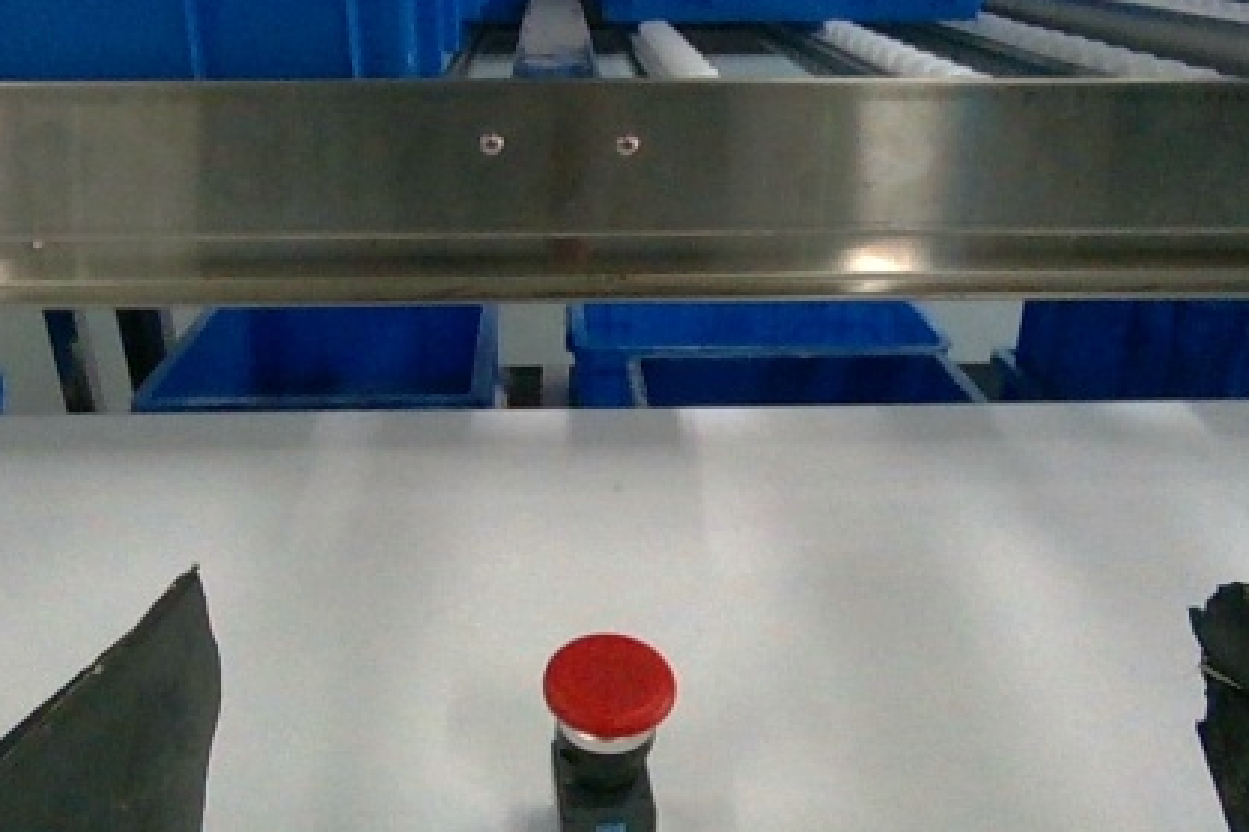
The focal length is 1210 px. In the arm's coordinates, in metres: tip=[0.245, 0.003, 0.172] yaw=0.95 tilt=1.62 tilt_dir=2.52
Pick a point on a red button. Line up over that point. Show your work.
Red button: pixel (606, 758)
Where the gripper would land: below the image
Offset right in the image ≈ 0.000 m
Offset up in the image ≈ 0.177 m
Image right, in the arm's axes = (cos(yaw), sin(yaw)) = (cos(0.95), sin(0.95)) = (0.582, 0.813)
Image up, in the arm's axes = (-sin(yaw), cos(yaw)) = (-0.813, 0.582)
Move = offset right · image right + offset up · image up = 0.000 · (0.582, 0.813) + 0.177 · (-0.813, 0.582) = (-0.144, 0.103) m
Goal = tip + move = (0.245, 0.003) + (-0.144, 0.103) = (0.101, 0.106) m
Distance to move = √((-0.144)² + 0.103²) = 0.177 m
Lined up before moving (within 0.02 m)? 0.177 ≥ 0.02, so no
